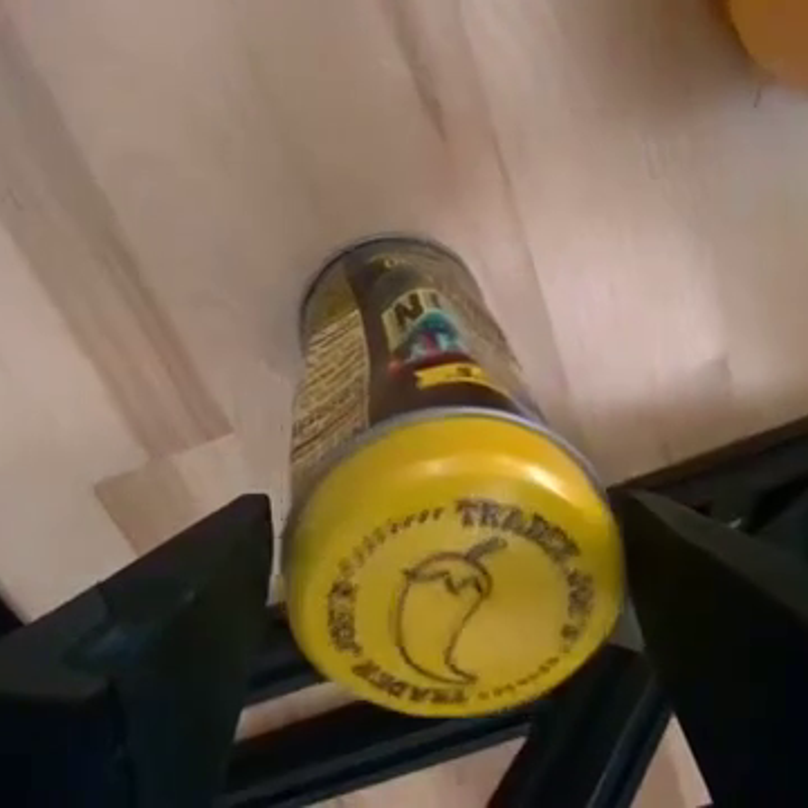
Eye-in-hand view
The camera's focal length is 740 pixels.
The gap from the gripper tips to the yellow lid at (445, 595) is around 16 mm.
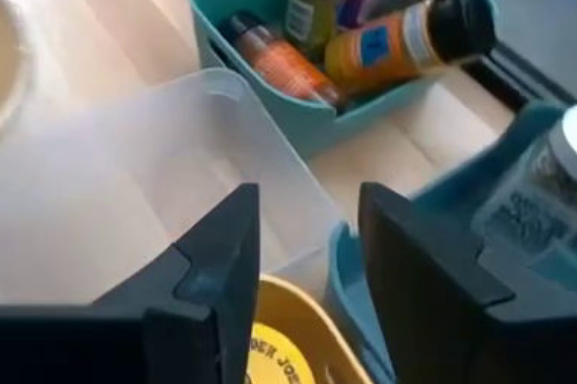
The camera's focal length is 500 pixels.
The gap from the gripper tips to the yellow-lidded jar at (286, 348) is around 84 mm.
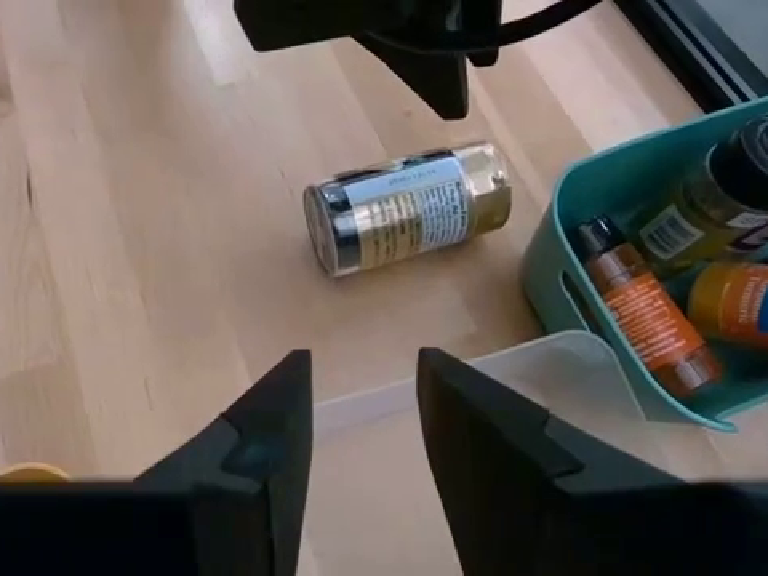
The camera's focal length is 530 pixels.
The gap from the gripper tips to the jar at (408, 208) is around 195 mm.
